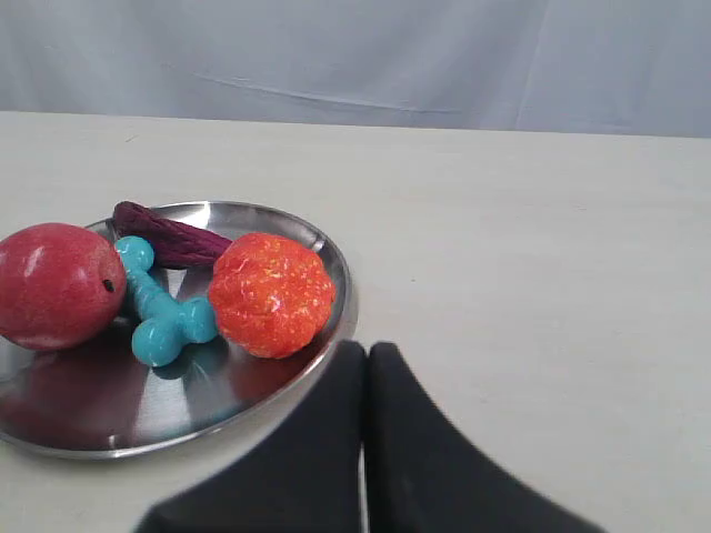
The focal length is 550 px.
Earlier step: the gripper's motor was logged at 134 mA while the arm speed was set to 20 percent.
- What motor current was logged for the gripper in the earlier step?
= 134 mA
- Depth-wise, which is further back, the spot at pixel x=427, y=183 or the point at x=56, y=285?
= spot at pixel x=427, y=183
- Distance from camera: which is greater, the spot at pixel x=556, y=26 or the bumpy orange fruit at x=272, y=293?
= spot at pixel x=556, y=26
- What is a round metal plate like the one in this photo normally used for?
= It is normally used for holding or serving food.
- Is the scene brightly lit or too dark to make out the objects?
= The scene is brightly lit, and the objects are easy to make out.
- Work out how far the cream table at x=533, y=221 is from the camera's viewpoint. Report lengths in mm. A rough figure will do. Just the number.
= 497
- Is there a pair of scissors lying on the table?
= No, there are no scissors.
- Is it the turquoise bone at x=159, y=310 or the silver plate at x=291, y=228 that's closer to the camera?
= turquoise bone
